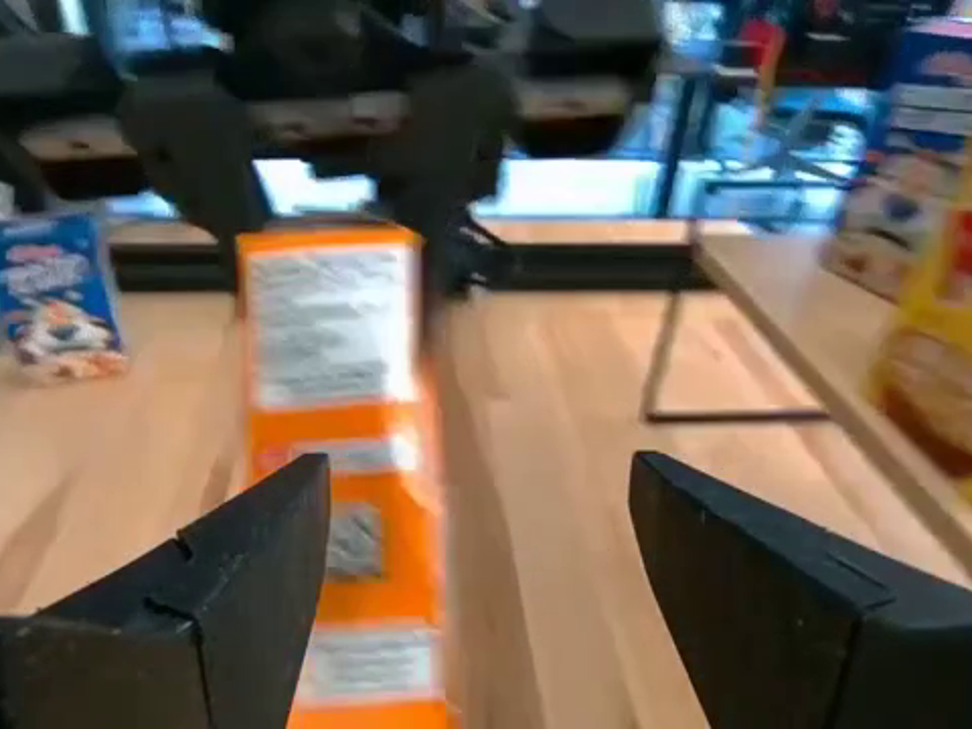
Prompt: Suppose the planner flips the frame vertically. Which side, left or right, holds the orange box at (x=339, y=385)?
Response: Left

Prompt: Suppose two grippers wait at opposite side edges of the image. Which one, left or right, has the longer reach to the orange box at (x=339, y=385)?
Response: Right

